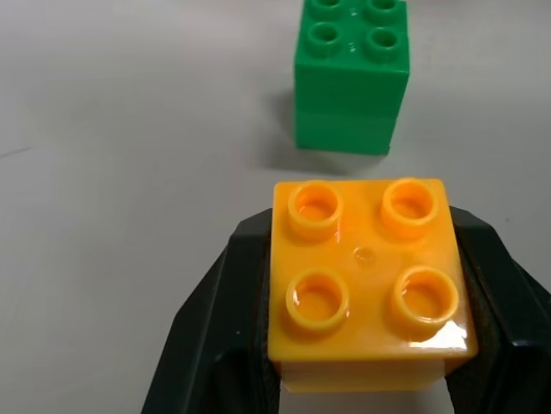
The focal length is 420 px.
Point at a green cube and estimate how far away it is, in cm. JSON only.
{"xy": [351, 58], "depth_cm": 11.4}
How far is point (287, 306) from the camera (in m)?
0.066
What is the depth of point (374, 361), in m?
0.067
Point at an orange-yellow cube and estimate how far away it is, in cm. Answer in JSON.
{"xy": [369, 314], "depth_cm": 6.9}
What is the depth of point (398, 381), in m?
0.076
